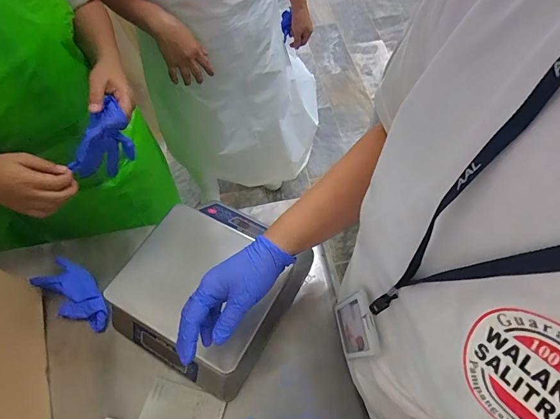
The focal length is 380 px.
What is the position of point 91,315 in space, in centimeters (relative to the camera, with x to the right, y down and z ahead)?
(-31.2, 17.6, 62.1)

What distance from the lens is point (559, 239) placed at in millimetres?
189

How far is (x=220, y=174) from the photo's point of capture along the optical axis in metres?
1.246

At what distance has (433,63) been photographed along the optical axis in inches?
10.49

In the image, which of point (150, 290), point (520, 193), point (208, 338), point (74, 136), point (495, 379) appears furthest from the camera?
point (74, 136)

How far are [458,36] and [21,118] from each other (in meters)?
0.605

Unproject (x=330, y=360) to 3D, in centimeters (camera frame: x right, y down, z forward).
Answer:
(8.2, 24.7, 61.5)

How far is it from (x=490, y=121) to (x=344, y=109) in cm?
167.7

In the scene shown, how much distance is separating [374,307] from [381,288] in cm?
2.8

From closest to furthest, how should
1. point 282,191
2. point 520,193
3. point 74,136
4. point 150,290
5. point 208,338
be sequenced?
point 520,193 < point 208,338 < point 150,290 < point 74,136 < point 282,191

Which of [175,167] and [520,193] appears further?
[175,167]

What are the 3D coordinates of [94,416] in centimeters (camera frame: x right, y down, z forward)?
(-28.3, 31.7, 56.9)

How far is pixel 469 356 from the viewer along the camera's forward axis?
0.243m

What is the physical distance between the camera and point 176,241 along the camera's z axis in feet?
1.930

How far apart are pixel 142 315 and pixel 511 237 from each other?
475 mm

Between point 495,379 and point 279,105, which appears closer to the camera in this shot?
point 495,379

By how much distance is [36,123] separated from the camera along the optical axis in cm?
59.7

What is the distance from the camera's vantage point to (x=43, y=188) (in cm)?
53.5

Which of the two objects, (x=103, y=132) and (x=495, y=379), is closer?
(x=495, y=379)

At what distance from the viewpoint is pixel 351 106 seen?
185.0 centimetres

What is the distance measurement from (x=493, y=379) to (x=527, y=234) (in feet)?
0.306

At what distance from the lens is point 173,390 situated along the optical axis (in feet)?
1.881

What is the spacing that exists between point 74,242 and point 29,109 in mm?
254
